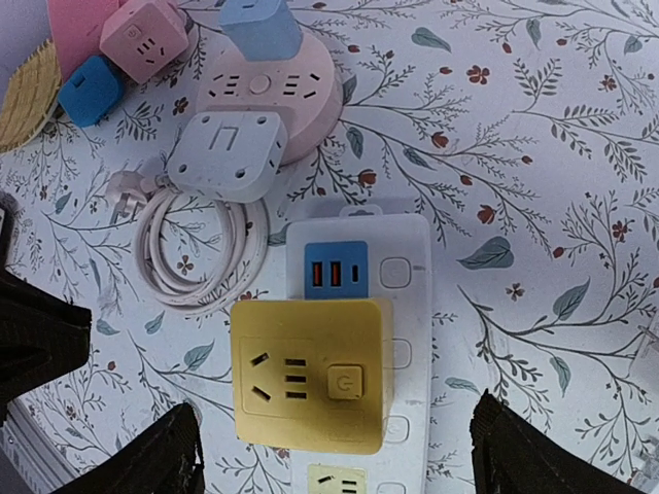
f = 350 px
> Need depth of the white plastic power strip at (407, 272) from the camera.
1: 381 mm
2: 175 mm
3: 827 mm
2: 175 mm
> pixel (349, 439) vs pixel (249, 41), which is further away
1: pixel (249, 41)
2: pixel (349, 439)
1: pixel (249, 41)
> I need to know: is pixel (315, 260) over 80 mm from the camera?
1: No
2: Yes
2: Yes
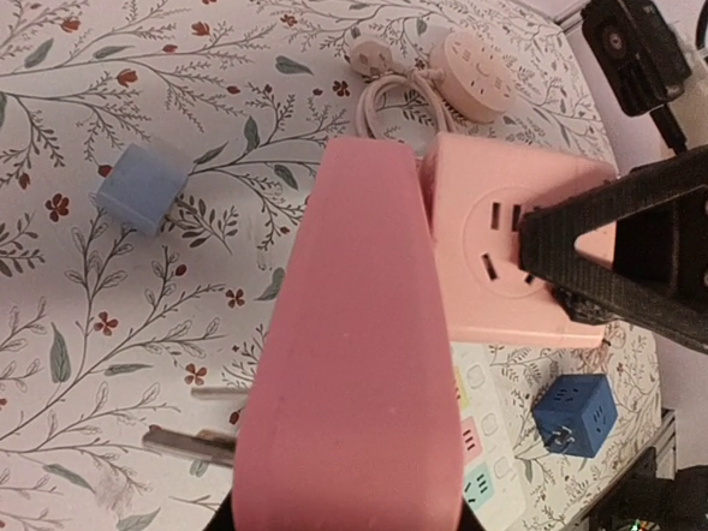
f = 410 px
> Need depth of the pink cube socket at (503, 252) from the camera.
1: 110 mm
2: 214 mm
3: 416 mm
1: 110 mm
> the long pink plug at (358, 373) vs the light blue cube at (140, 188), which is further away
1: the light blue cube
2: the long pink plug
1: the light blue cube
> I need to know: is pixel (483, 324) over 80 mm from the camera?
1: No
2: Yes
2: Yes
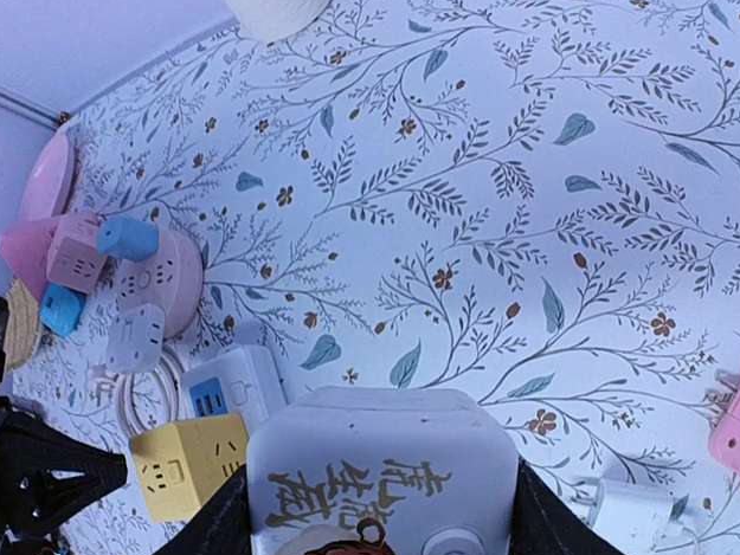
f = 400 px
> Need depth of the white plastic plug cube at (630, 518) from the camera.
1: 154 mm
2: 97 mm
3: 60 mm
1: 154 mm
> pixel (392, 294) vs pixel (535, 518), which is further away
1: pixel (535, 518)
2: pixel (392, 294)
2: pixel (392, 294)
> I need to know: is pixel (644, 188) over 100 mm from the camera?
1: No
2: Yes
2: Yes
